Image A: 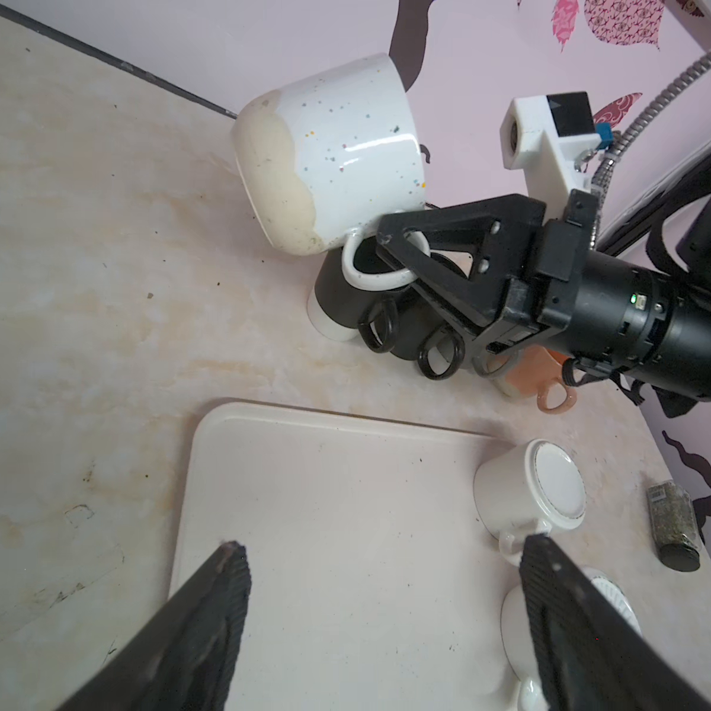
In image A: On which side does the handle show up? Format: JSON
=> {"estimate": "right"}
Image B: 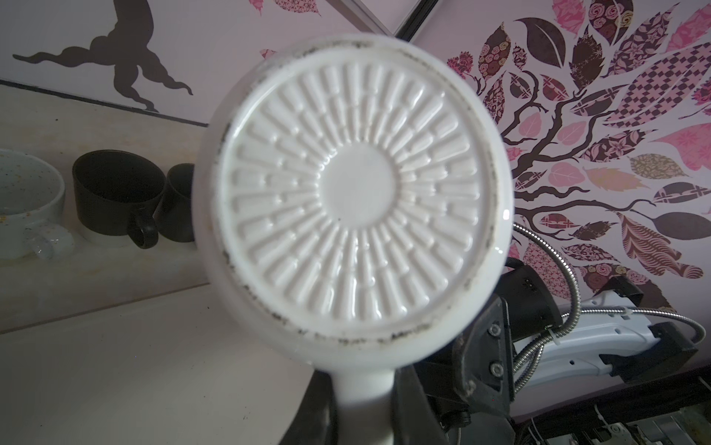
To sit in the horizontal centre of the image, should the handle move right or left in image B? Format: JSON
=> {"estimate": "right"}
